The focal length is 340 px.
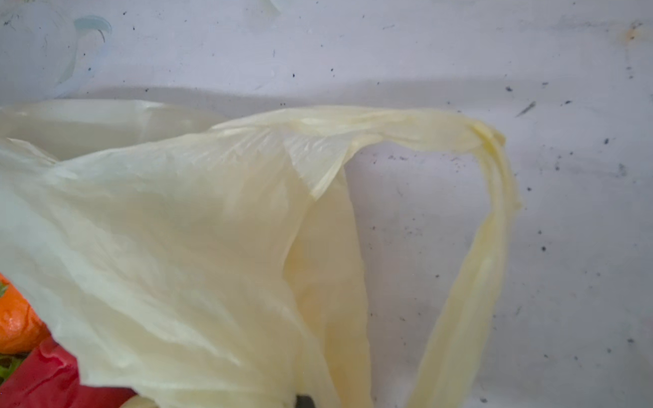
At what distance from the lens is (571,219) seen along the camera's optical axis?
0.17m

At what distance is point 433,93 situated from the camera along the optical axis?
0.21m

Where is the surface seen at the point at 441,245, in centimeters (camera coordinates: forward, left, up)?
(17.9, -5.8, -2.1)

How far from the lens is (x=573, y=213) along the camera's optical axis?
173mm

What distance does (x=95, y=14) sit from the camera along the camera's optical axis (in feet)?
0.99

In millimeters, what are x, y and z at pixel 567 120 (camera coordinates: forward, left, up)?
(187, -121, 39)

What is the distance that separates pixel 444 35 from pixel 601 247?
0.14 m

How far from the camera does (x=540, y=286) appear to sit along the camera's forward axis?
16.6 centimetres

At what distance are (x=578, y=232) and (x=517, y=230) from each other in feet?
0.08

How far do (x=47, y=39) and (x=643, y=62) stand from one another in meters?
0.45

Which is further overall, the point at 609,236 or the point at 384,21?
the point at 384,21

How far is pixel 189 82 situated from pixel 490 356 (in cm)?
25.0

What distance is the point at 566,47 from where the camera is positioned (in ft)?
0.66

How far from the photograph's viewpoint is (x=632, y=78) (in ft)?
0.62

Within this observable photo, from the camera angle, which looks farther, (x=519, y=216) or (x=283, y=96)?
(x=283, y=96)

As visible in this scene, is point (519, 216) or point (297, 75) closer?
point (519, 216)

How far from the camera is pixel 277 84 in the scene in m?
0.23
